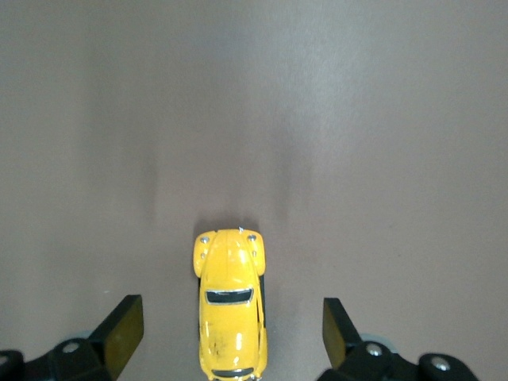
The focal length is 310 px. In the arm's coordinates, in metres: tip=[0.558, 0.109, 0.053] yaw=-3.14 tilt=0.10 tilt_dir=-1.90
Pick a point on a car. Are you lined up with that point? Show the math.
Car: at (230, 314)
Spot straight below the gripper: (236, 289)
Gap right in the image: about -0.004 m
Gap up in the image: about -0.015 m
Image right, in the arm's axes = (cos(yaw), sin(yaw)) = (cos(-3.14), sin(-3.14)) = (-1.000, -0.002)
Image up, in the arm's axes = (-sin(yaw), cos(yaw)) = (0.002, -1.000)
Move = gap right * image right + gap up * image up = -0.004 * (-1.000, -0.002) + (-0.015) * (0.002, -1.000) = (0.004, 0.015) m
Target = tip + move = (0.558, 0.109) + (0.004, 0.015) = (0.562, 0.124) m
Length of the move = sqrt(0.004^2 + 0.015^2) = 0.016 m
Lined up (within 0.02 m)? 0.016 < 0.02, so yes
